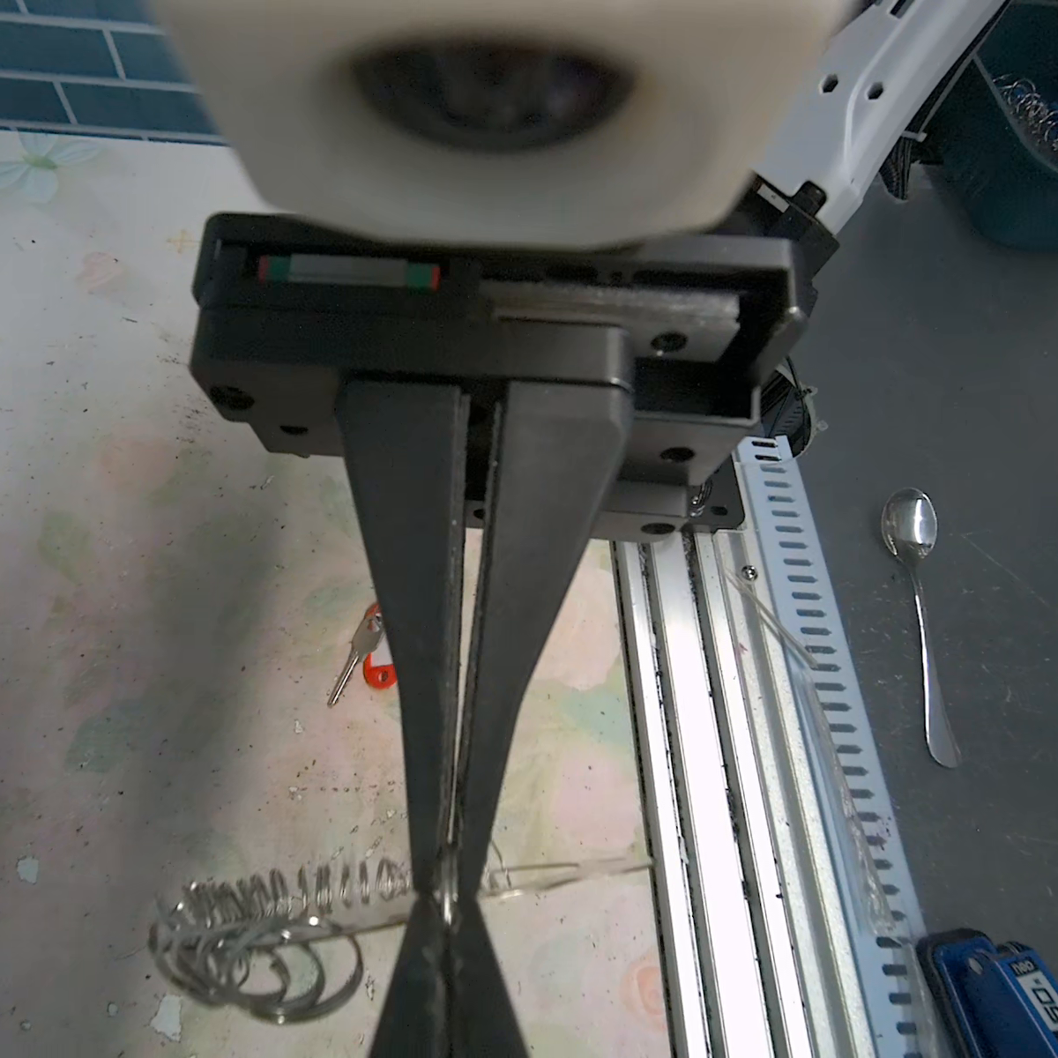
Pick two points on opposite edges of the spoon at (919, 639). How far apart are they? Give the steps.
Physical size ≈ 15.5 cm
Opposite edges: (905, 489), (931, 754)
Size in pixels = √((931 - 905)² + (754 - 489)²) = 266 px
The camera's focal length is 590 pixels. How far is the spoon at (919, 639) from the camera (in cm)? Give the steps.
Depth = focal length × physical size / size in pixels = 590 × 15.5 / 266 = 34.4 cm
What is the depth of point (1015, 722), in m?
0.344
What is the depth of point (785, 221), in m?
0.281
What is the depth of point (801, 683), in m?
0.341
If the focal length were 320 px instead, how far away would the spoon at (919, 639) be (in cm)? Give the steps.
Depth = focal length × physical size / size in pixels = 320 × 15.5 / 266 = 18.6 cm
